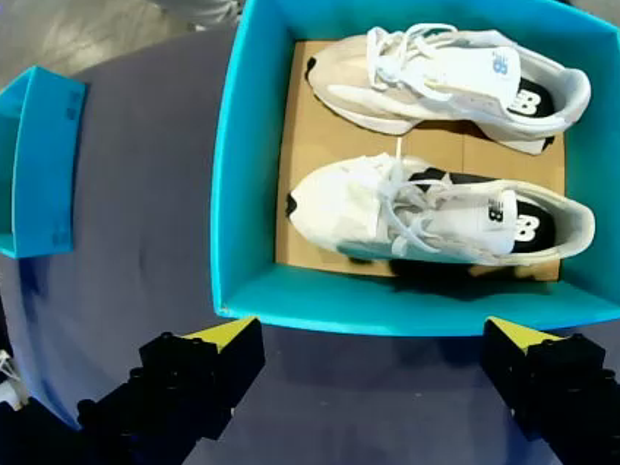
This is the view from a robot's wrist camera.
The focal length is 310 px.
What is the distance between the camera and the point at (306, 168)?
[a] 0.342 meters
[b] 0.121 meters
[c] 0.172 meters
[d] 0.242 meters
[a]
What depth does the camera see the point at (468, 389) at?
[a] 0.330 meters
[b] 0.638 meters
[a]
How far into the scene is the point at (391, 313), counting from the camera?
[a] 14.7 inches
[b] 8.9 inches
[b]
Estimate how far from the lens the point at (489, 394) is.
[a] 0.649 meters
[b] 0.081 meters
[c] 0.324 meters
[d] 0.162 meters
[c]
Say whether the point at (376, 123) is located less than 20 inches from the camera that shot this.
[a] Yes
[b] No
[a]
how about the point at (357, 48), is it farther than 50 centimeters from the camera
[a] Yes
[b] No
[b]
